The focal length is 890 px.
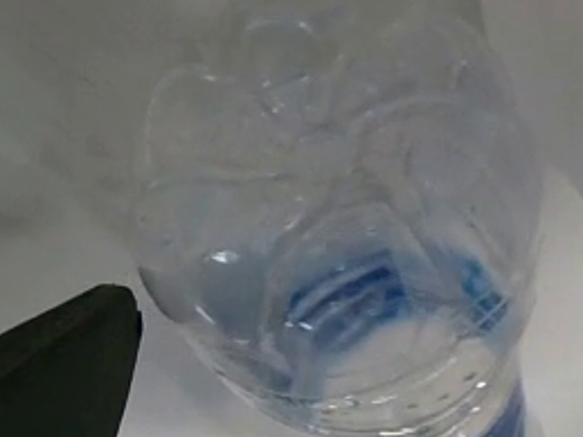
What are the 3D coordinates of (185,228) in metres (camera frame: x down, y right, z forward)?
(0.002, -0.021, 0.180)

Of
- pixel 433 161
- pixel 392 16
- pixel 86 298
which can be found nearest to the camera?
pixel 86 298

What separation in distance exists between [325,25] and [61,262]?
0.223 ft

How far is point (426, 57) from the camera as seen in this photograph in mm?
181

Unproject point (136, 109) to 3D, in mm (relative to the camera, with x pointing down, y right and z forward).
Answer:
(-19, -27, 159)

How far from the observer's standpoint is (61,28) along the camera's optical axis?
141 millimetres

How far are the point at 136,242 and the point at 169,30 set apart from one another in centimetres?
4.9

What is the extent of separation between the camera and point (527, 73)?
0.17 m

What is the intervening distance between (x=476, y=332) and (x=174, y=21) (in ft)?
0.31

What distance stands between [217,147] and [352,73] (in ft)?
0.10

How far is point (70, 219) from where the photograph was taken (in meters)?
0.17

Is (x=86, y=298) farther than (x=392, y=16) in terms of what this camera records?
No

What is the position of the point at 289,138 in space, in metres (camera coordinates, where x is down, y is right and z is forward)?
(-0.016, 0.000, 0.176)

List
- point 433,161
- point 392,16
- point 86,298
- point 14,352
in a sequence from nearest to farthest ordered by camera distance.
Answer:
point 14,352, point 86,298, point 392,16, point 433,161

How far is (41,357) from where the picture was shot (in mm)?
118

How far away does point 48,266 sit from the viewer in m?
0.18

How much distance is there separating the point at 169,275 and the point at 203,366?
4.6 centimetres

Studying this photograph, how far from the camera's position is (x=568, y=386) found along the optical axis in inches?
14.60

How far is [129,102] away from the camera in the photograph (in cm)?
15.7

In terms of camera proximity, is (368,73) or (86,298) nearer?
(86,298)

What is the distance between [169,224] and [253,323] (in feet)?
0.09

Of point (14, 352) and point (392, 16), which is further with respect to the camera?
point (392, 16)

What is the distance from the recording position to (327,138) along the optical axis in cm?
17.9
